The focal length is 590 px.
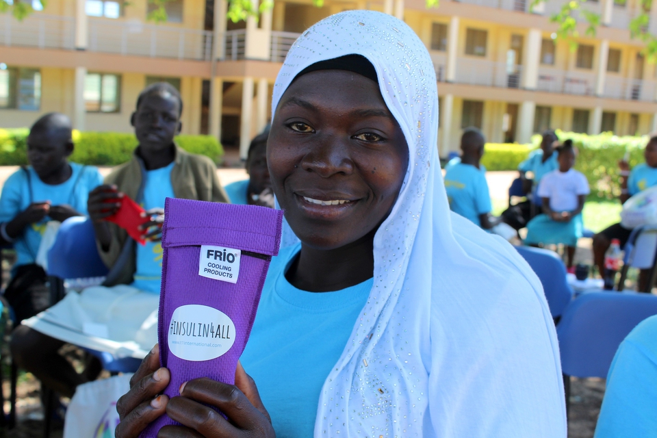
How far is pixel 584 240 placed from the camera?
10219 millimetres

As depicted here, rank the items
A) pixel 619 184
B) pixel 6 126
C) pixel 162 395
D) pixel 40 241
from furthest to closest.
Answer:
pixel 6 126, pixel 619 184, pixel 40 241, pixel 162 395

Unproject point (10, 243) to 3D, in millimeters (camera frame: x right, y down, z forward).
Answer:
(-2132, 163, 3982)

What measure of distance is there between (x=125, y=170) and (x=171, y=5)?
58.3ft

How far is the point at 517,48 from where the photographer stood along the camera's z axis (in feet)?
82.2

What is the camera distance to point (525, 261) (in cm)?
141

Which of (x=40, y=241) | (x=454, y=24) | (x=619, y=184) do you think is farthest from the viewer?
(x=454, y=24)

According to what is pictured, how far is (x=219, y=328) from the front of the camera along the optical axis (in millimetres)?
1041

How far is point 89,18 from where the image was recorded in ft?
60.7

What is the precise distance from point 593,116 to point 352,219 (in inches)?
1082

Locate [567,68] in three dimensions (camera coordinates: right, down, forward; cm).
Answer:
(1046, -657, 2595)

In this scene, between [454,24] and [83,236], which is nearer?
[83,236]

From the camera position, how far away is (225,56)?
20094mm

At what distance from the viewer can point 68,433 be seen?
8.46ft

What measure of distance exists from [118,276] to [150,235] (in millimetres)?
454

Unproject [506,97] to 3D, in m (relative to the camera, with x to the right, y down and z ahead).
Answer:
(6.98, -4.76, 23.25)

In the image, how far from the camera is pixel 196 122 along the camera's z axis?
20.7 metres

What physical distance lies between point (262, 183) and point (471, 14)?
20275mm

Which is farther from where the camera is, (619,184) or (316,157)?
(619,184)

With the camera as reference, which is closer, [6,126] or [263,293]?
[263,293]

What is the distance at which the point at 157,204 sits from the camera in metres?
3.70

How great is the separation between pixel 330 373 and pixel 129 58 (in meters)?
18.7

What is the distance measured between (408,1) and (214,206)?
69.2 feet
